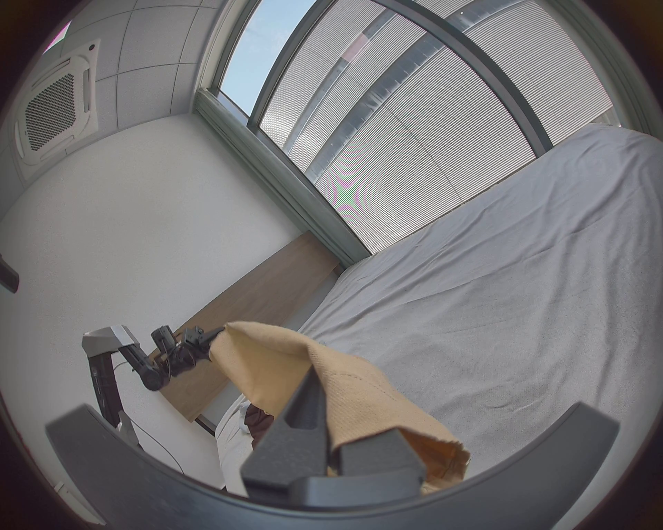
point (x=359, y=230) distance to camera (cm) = 143.3
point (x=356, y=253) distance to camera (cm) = 142.5
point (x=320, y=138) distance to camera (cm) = 117.7
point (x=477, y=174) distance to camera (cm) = 79.4
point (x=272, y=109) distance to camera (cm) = 121.5
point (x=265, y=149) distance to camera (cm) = 126.9
